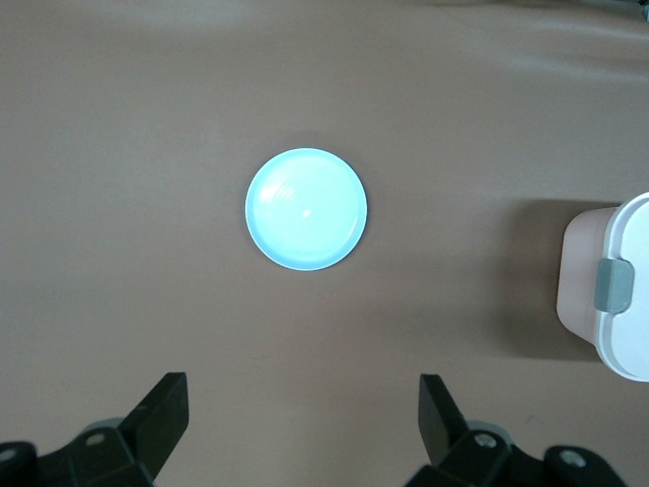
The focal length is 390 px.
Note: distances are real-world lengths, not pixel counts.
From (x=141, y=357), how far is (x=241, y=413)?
188mm

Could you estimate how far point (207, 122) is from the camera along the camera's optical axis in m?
0.608

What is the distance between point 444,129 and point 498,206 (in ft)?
0.486

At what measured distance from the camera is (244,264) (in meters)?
0.625

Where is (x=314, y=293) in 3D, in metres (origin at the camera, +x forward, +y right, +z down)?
(0.629, -0.021, 0.073)

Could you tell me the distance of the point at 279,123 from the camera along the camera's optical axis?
1.993 ft

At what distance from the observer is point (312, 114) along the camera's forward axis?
60.6cm

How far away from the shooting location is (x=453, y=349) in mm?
637

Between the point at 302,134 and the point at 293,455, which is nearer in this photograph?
the point at 302,134

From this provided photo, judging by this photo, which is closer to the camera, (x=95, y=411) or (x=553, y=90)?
(x=553, y=90)

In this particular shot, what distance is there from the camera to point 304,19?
23.40 inches

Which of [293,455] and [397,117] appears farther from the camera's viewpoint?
[293,455]

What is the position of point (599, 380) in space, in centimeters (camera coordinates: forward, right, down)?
(64.2, 44.8, 21.9)

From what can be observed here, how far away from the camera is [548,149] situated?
0.611 m

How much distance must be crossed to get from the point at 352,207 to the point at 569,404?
0.486 m

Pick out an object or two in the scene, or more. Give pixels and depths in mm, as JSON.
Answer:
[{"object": "blue plate", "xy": [306, 210], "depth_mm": 612}]

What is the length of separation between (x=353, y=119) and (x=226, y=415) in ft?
1.704

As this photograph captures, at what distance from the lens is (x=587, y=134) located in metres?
0.609
